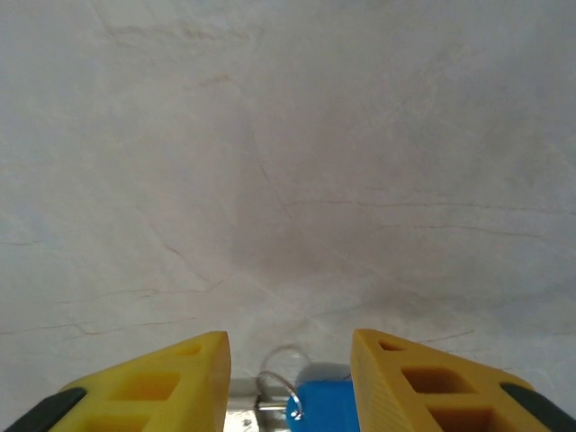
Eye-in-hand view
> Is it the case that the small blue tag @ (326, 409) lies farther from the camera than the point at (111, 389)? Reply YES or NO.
YES
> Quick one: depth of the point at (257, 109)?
I'd estimate 10.5 centimeters.
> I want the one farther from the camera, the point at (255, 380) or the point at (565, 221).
That's the point at (255, 380).
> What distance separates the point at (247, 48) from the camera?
It's about 10.3 centimeters away.
